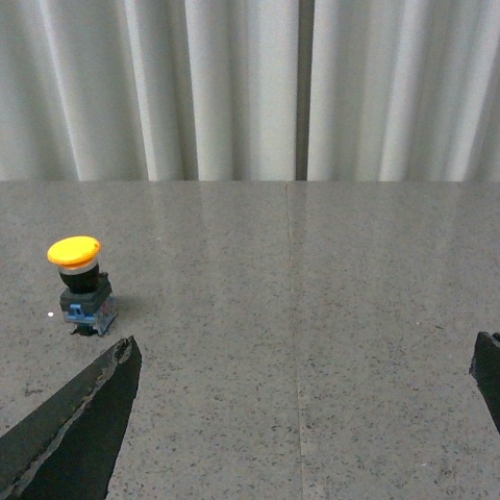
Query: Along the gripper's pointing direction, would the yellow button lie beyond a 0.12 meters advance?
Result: yes
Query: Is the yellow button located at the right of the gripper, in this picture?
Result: no
